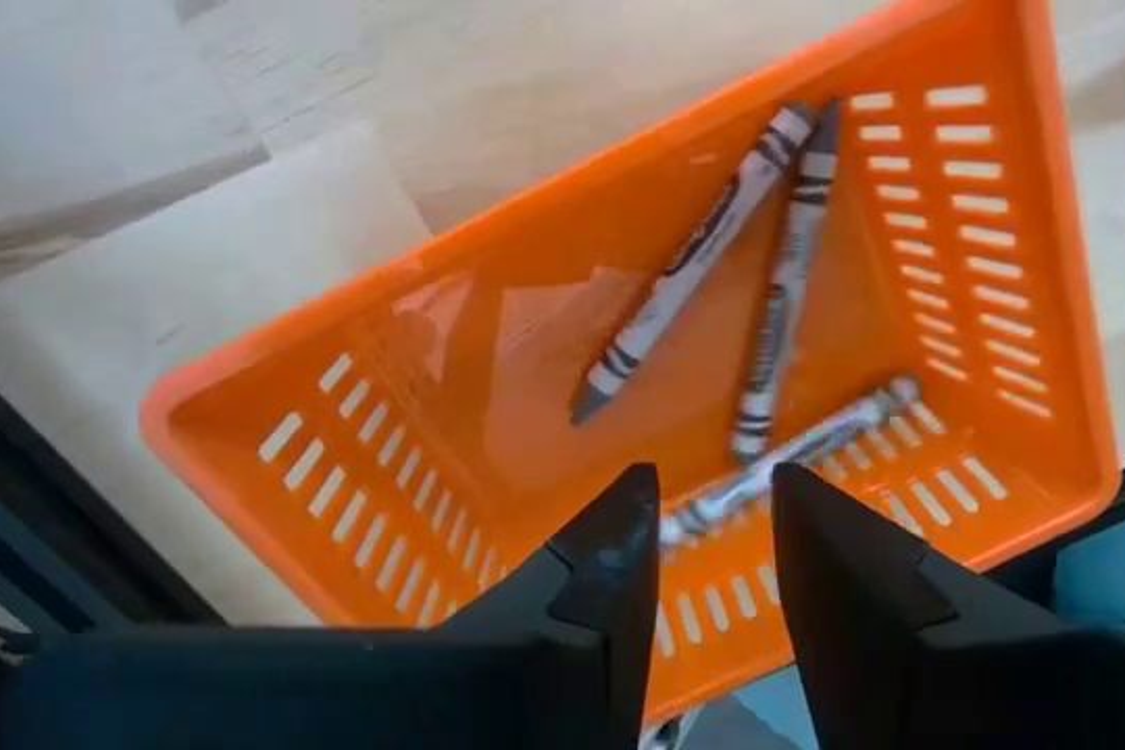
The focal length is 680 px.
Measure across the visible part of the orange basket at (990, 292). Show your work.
Physical span: about 15.4 cm
Opposite edges: (307, 608), (1078, 217)
Span in the image = sqrt((1078 - 307)^2 + (608 - 217)^2) = 864 px
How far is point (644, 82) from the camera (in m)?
0.148
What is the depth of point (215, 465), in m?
0.110
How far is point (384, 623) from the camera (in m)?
0.135
